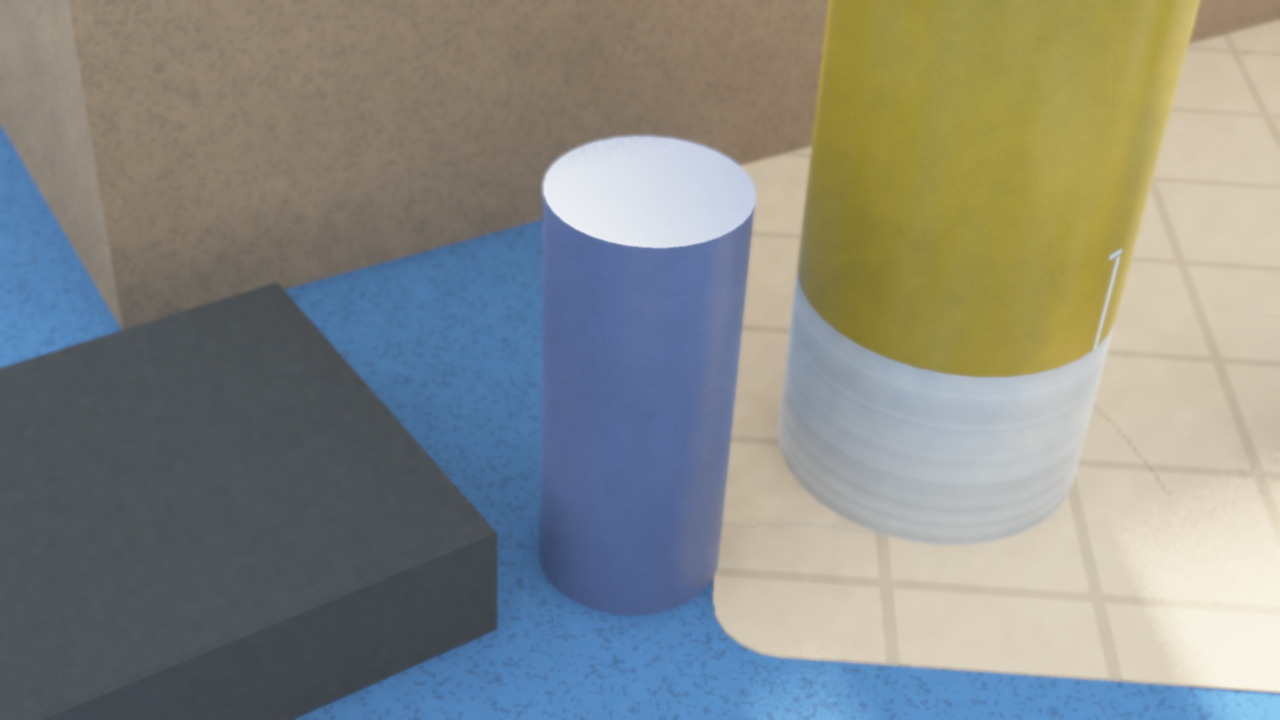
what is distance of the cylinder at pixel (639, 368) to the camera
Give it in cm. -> Around 27.1 centimetres.
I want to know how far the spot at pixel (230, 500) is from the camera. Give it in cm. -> The spot at pixel (230, 500) sits about 28.8 centimetres away.
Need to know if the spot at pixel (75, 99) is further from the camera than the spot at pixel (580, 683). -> yes
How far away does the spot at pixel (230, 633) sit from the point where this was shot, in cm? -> I'd estimate 26.4 centimetres.
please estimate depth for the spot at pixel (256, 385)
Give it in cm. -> Looks like 31.4 centimetres.
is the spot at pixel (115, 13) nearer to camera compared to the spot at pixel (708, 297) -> no
